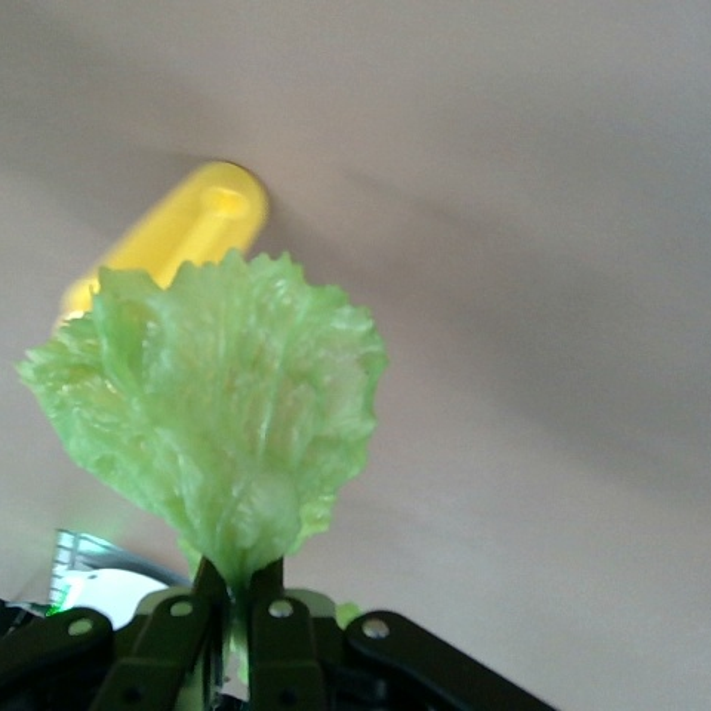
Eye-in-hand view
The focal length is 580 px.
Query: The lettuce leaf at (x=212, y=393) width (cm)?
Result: around 7.5 centimetres
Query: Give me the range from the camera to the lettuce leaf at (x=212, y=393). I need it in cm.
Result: around 13.5 centimetres
